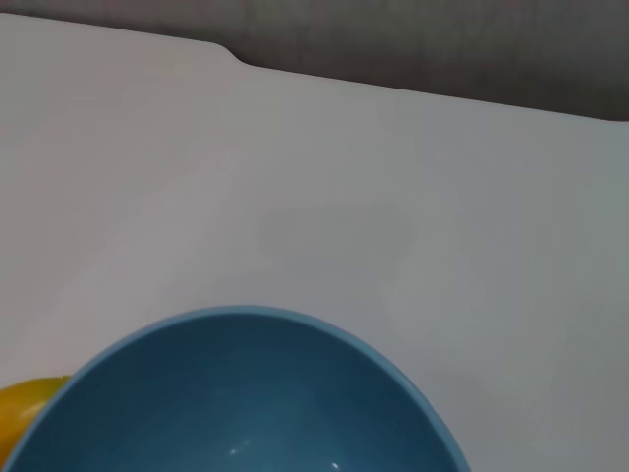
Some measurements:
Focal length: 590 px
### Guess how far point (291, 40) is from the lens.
The z-distance from the camera to point (291, 40) is 56.8 centimeters.

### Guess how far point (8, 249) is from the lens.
The z-distance from the camera to point (8, 249) is 42.2 centimeters.

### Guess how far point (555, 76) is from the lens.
The z-distance from the camera to point (555, 76) is 48.6 centimeters.

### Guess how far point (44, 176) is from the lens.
The z-distance from the camera to point (44, 176) is 47.1 centimeters.

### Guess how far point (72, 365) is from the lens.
The z-distance from the camera to point (72, 365) is 36.1 centimeters.

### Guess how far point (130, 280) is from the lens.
The z-distance from the camera to point (130, 280) is 39.8 centimeters.

